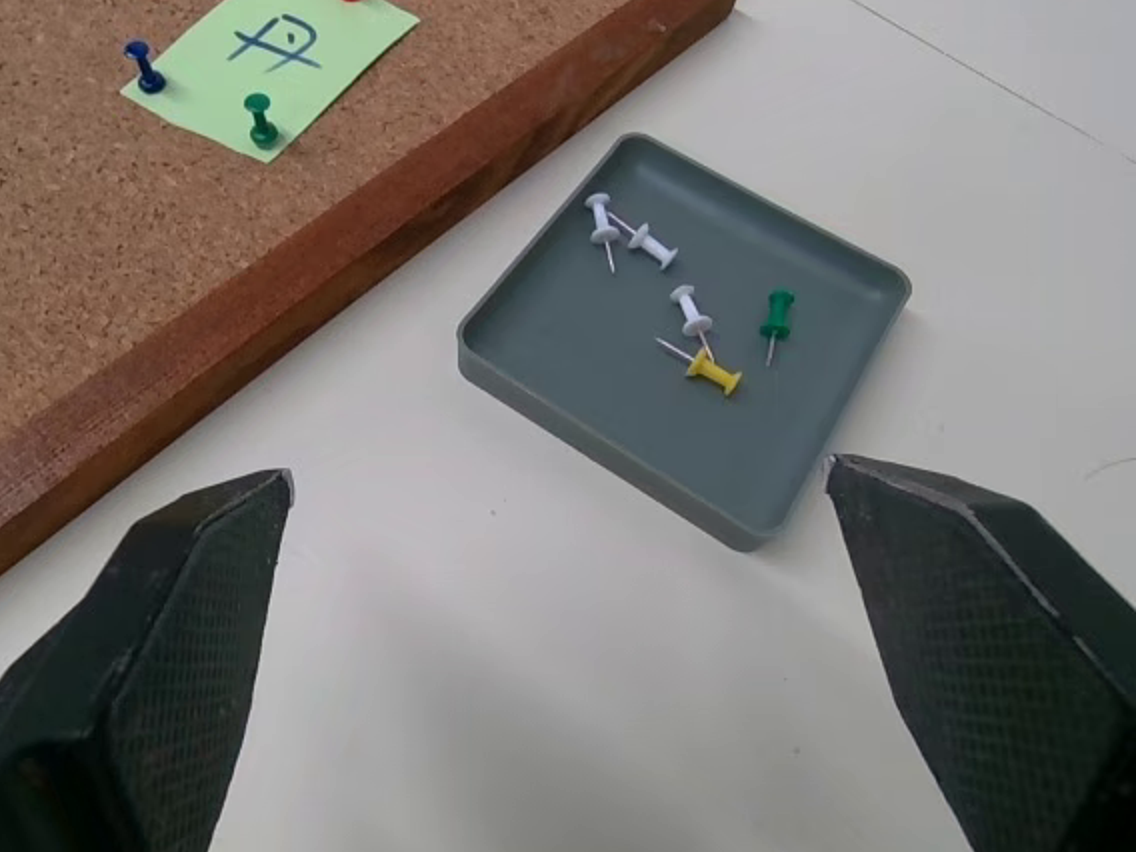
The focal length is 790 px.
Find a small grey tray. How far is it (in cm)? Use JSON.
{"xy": [557, 341], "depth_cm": 20.0}
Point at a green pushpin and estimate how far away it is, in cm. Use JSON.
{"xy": [263, 131], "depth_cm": 21.2}
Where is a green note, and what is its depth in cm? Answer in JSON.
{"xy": [285, 37], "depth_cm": 23.4}
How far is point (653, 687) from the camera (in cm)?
16.6
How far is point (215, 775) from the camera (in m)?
0.07
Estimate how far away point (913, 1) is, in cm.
27.7
